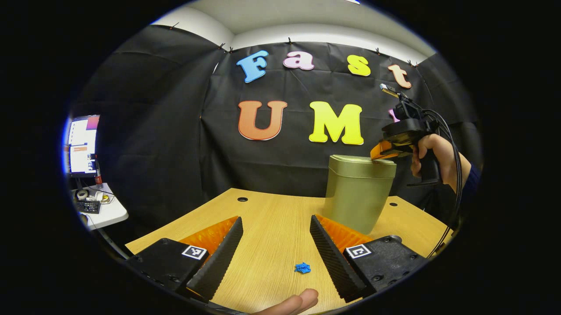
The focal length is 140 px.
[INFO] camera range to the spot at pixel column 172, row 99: 0.540m
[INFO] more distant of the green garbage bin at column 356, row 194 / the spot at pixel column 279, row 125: the spot at pixel column 279, row 125
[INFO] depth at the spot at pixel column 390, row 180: 0.304m
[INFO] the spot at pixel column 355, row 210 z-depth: 0.333m
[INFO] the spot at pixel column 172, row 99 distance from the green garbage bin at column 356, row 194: 0.960m
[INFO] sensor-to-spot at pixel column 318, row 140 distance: 0.793m
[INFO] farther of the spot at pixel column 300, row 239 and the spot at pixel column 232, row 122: the spot at pixel column 232, row 122
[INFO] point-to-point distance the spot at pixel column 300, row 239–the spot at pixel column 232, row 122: 0.785m
